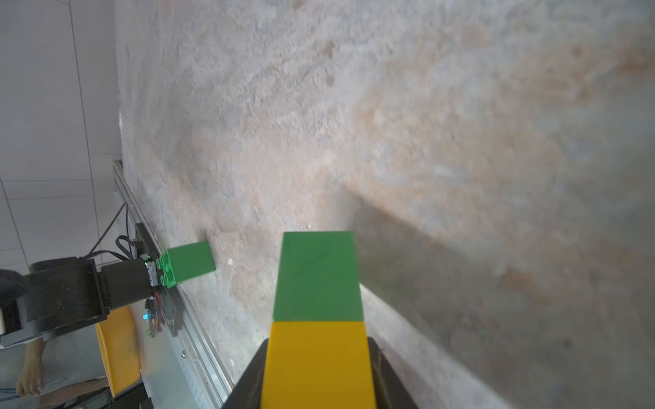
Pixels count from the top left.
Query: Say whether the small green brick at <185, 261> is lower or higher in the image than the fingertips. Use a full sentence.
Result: The small green brick at <185, 261> is higher in the image.
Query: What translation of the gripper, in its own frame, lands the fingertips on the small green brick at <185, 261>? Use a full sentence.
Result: Move the gripper 13.2 cm left, 5.1 cm down and 11.9 cm forward.
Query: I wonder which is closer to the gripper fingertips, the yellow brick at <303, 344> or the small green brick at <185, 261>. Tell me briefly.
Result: It would be the yellow brick.
